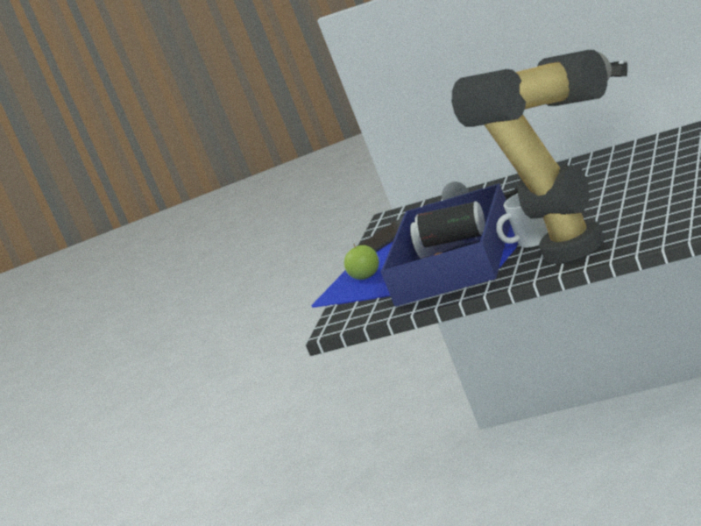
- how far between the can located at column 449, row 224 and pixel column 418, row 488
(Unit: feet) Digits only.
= 3.1
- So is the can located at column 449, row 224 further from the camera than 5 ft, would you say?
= yes
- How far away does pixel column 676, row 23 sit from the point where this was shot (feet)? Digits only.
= 12.3
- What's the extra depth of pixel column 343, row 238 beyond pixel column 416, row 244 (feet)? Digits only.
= 8.2
